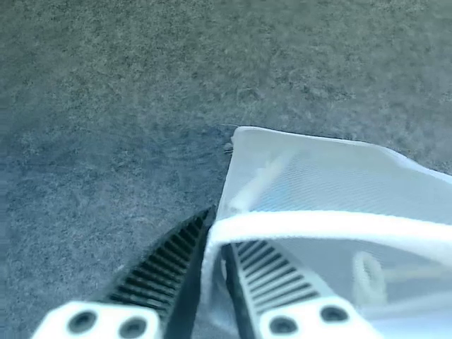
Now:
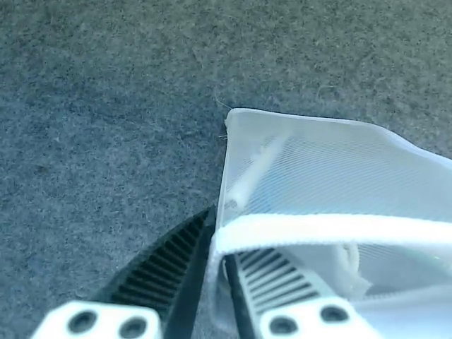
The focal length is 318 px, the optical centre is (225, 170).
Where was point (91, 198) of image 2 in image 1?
[36, 250]
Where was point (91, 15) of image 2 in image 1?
[5, 72]
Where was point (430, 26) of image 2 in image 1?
[330, 11]
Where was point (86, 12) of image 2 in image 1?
[0, 70]
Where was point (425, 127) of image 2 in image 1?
[346, 107]
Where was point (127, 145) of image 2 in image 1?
[62, 189]
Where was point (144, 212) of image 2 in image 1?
[92, 253]
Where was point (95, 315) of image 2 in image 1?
on the gripper
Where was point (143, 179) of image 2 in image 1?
[84, 219]
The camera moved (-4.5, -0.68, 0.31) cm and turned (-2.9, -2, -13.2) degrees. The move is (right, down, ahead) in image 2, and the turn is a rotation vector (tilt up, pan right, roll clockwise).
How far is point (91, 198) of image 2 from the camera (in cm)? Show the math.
In image 1: (36, 250)
Lens distortion: small
Without the rotation = (36, 250) rotated by (2.9, 2, 13.2) degrees = (41, 189)
Parallax in x = 41 - 91 = -50 px
Pixels from centre = 41 - 225 = -184 px
Depth = (focal length * move right - pixels from centre * move ahead) / parallax = (318 * (-4.5) - (-184) * 0.31) / (-50) = (-1431 - (-57.04)) / (-50) = -1373.96 / (-50) = 27.5 cm
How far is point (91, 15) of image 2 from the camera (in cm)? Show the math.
In image 1: (5, 72)
Lens distortion: small
Without the rotation = (5, 72) rotated by (2.9, 2, 13.2) degrees = (46, 10)
Parallax in x = 46 - 91 = -45 px
Pixels from centre = 46 - 225 = -179 px
Depth = (focal length * move right - pixels from centre * move ahead) / parallax = (318 * (-4.5) - (-179) * 0.31) / (-45) = (-1431 - (-55.49)) / (-45) = -1375.51 / (-45) = 30.6 cm
